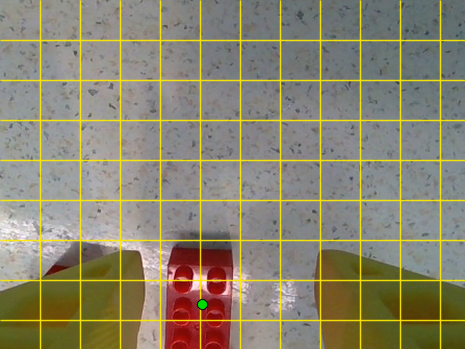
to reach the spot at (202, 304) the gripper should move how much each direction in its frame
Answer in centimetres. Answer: left by 1.2 cm / down by 9.5 cm / forward by 6.8 cm
